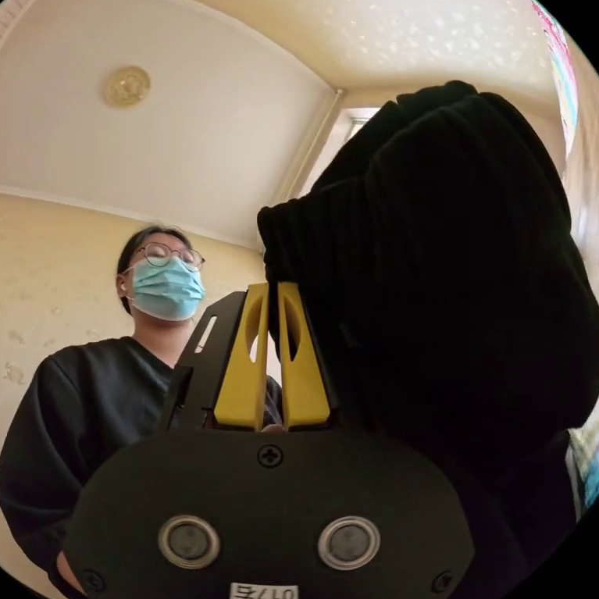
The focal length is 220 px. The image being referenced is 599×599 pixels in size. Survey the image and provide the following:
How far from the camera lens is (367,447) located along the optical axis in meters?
0.05

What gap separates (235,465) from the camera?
0.04 m

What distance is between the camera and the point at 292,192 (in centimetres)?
258.1

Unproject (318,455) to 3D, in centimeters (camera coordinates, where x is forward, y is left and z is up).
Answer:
(4.7, -0.6, -3.8)

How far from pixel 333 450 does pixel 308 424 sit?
0.01 metres

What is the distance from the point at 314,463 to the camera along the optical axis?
0.04 metres

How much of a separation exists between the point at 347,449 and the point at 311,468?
0.035 ft

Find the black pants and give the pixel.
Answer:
(457, 279)

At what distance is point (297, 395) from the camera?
67 millimetres

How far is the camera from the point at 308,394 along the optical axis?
6.8 centimetres

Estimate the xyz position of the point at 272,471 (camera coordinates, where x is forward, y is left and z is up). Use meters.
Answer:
(0.043, 0.005, -0.040)

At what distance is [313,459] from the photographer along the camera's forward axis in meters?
0.05

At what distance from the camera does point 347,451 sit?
0.05 meters
